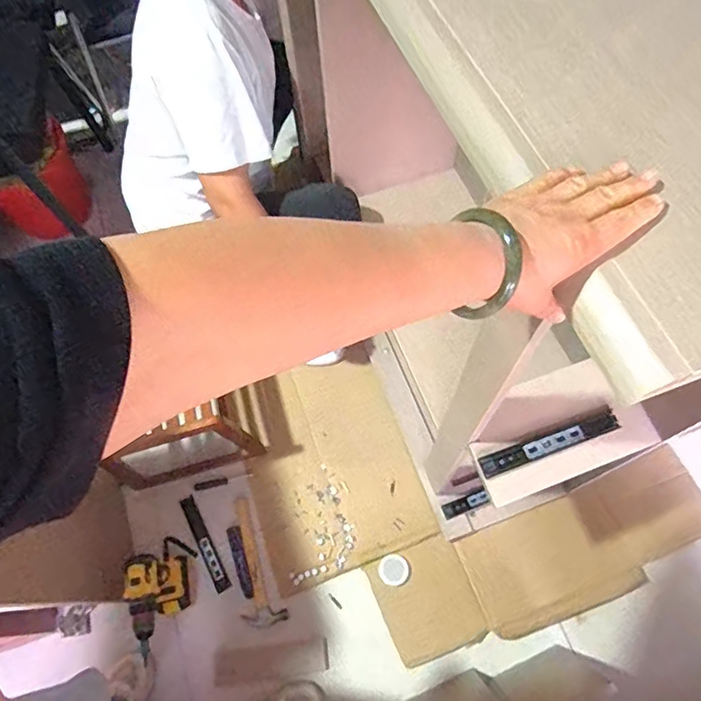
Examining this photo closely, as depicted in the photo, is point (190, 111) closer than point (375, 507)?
Yes

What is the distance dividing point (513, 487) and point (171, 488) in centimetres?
86.1

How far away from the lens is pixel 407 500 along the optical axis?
1.28 metres

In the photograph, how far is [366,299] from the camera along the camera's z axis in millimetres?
257

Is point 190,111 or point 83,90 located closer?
point 190,111

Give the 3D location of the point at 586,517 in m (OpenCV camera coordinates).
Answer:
(0.577, 0.409, 1.288)

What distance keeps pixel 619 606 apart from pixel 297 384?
91.4 centimetres

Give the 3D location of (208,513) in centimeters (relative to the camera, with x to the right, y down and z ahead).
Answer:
(-34.6, 39.5, 127.9)

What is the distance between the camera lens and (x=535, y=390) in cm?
84.6

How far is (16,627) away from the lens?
1.03 meters

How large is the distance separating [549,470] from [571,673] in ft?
1.70

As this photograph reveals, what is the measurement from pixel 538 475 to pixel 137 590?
76.1cm

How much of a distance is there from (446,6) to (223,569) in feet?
4.26

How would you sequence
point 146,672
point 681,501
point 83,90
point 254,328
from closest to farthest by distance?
point 254,328, point 146,672, point 681,501, point 83,90

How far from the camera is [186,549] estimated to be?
1256 mm

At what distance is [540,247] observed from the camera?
341 mm

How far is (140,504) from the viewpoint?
1284 mm

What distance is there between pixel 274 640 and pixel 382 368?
69.0 cm

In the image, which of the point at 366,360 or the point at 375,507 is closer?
the point at 375,507

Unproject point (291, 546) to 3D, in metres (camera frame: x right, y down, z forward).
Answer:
(-0.138, 0.458, 1.231)

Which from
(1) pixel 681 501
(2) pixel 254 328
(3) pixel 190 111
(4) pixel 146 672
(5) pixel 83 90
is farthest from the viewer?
(5) pixel 83 90

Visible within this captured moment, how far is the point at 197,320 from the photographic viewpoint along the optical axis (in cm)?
20.3

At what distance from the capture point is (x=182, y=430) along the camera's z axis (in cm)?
106.3
